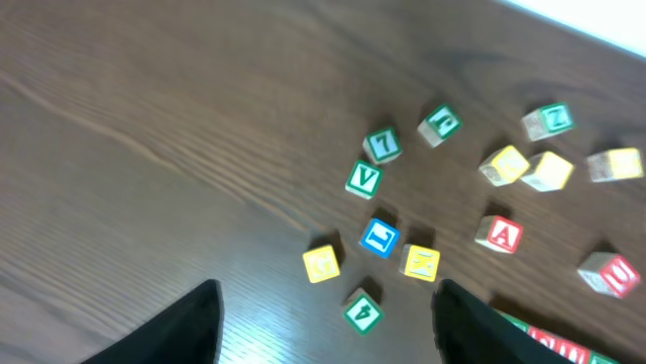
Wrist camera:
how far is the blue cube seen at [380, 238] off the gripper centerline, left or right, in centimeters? Right 5.5 centimeters.
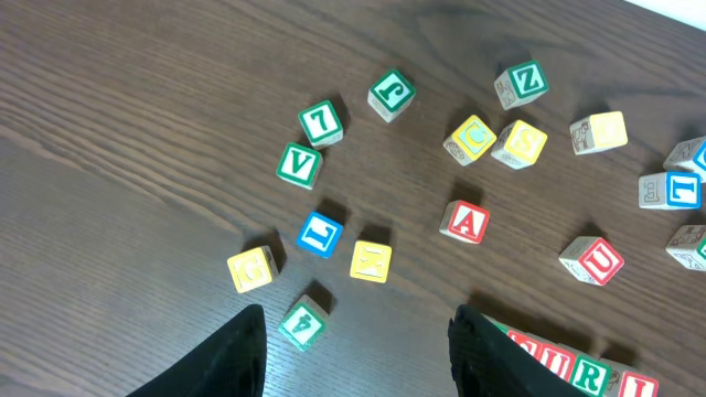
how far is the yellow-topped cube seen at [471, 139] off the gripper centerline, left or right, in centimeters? Right 9.9 centimeters.
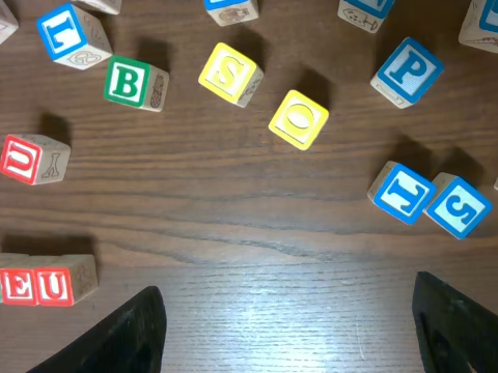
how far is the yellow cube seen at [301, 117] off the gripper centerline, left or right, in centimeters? Right 1.3 centimeters.
